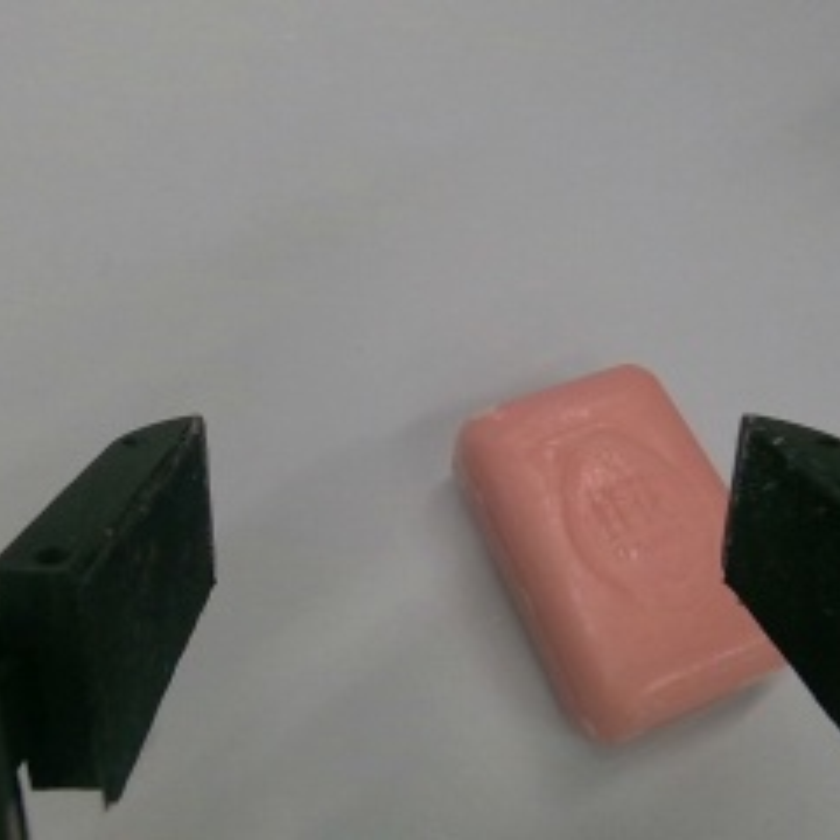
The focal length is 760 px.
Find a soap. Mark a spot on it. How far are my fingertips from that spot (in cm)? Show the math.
Where the fingertips would meet: at (453, 470), depth ~ 11.4 cm
Soap: at (617, 533), depth ~ 16.5 cm
Forward = object depth - fingertip depth = 16.5 - 11.4 = 5.1 cm
Right of the fingertips ~ 4.0 cm
Down from the fingertips ~ 1.7 cm
Straight-line distance = sqrt(forward**2 + right**2 + down**2) = sqrt(5.1**2 + 4.0**2 + 1.7**2) = 6.7 cm
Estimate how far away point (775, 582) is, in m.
0.090
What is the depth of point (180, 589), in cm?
8.7
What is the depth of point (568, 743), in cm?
16.9
